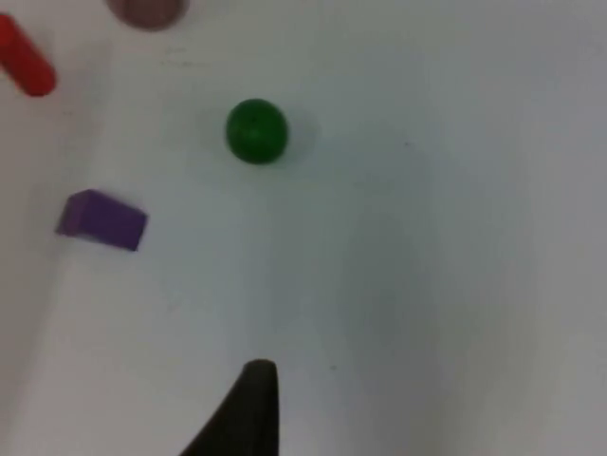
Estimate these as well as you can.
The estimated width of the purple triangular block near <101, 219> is 31 mm.
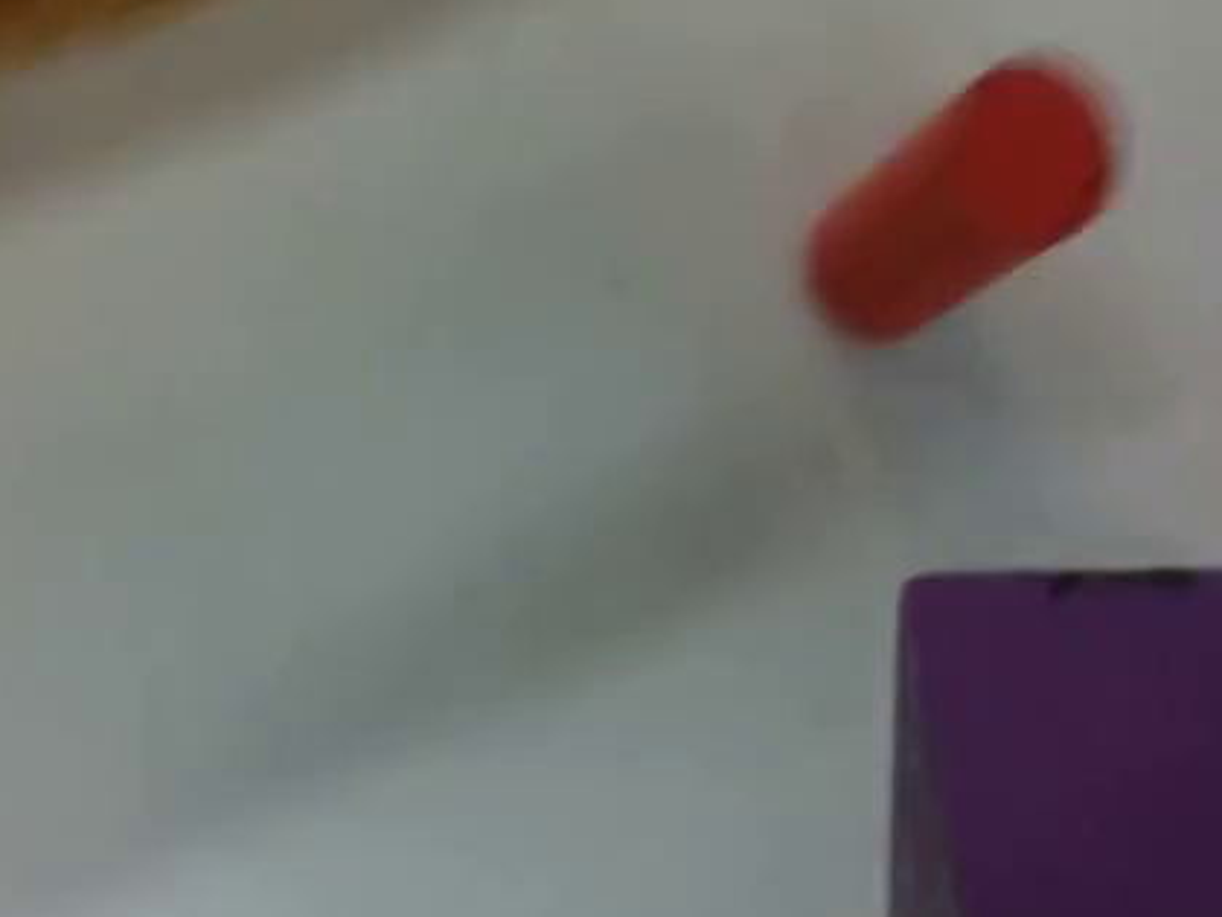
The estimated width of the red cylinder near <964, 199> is 27 mm.
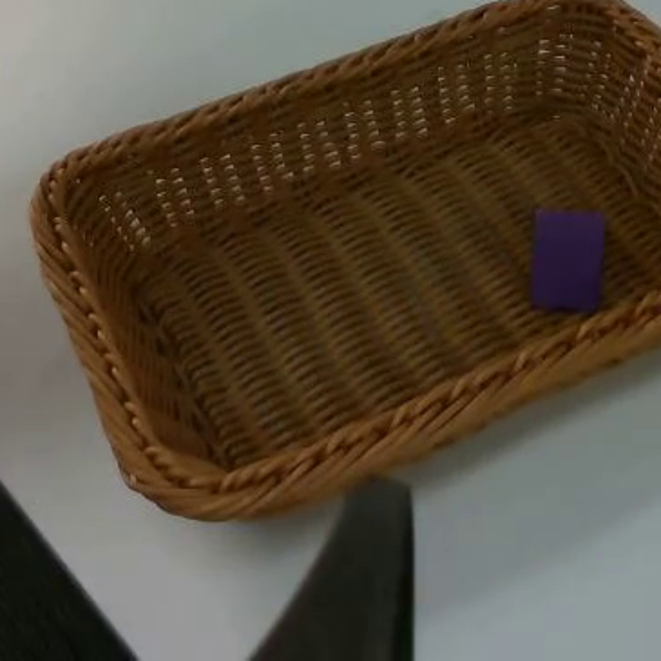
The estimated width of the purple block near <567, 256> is 29 mm.
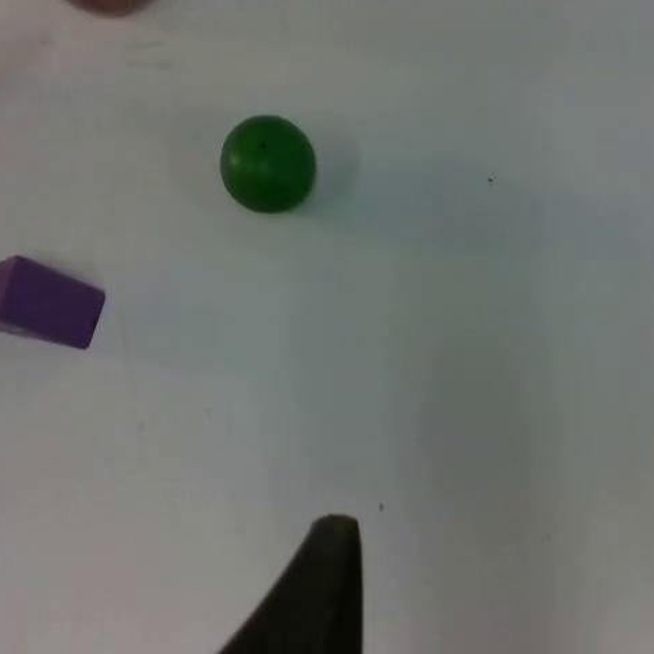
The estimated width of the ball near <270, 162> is 44 mm.
